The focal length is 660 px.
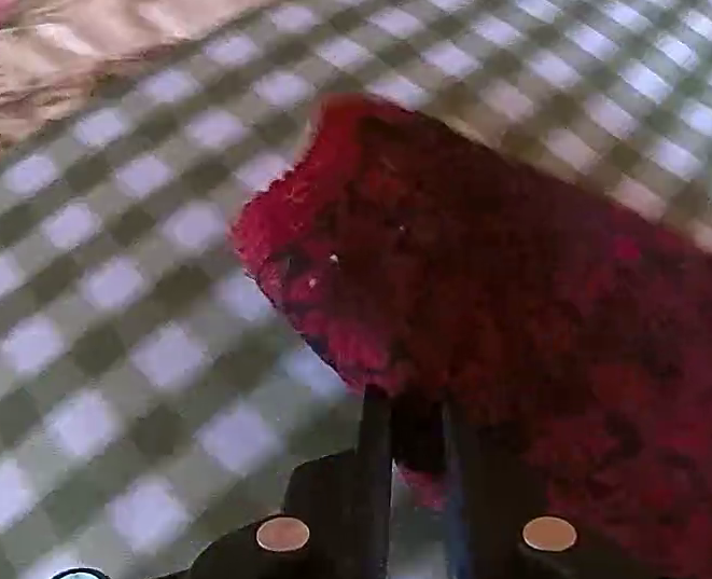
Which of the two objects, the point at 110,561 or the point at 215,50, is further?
the point at 215,50

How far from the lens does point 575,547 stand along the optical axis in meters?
0.08

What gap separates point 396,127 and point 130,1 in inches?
5.92

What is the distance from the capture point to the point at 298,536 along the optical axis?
0.08 metres

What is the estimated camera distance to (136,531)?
0.470 feet

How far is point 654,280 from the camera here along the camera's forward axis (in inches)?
6.31

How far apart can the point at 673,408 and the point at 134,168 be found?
17.1 centimetres

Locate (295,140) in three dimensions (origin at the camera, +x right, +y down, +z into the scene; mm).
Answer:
(-20, -48, 211)

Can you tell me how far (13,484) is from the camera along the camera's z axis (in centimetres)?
14.8

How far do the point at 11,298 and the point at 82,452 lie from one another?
5.5 centimetres

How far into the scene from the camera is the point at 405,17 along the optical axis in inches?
9.85

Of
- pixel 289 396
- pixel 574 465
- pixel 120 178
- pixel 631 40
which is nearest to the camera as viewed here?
pixel 574 465

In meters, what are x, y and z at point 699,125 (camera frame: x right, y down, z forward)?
(0.129, -0.061, 0.221)

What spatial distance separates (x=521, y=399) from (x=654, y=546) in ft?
0.14

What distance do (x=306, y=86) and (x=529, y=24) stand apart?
101 millimetres

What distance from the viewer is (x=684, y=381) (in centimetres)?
14.2

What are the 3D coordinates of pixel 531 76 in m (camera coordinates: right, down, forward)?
(0.065, -0.080, 0.234)

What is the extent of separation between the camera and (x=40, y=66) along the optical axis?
0.751 feet

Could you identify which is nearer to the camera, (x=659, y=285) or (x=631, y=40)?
(x=659, y=285)

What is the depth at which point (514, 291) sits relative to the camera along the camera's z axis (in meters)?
0.15

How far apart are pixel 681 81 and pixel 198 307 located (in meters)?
0.20

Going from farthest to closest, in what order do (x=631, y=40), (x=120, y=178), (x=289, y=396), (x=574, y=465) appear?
1. (x=631, y=40)
2. (x=120, y=178)
3. (x=289, y=396)
4. (x=574, y=465)
